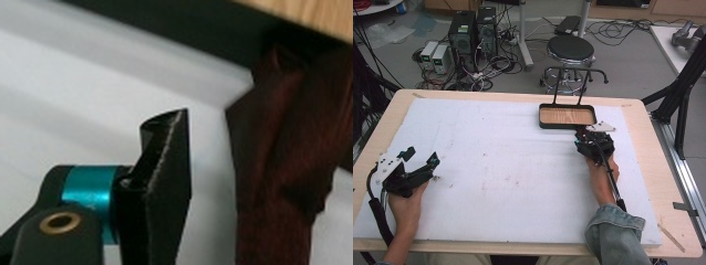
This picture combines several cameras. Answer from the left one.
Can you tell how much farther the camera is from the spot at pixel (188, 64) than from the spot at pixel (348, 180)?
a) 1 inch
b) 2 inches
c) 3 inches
a) 1 inch
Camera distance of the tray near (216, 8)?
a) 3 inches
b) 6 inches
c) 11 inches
b) 6 inches
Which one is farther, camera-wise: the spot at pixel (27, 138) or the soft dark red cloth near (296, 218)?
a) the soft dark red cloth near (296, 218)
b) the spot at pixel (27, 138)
b) the spot at pixel (27, 138)
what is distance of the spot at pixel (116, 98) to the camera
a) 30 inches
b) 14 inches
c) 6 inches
c) 6 inches
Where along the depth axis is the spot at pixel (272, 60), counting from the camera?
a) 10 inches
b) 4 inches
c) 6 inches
c) 6 inches
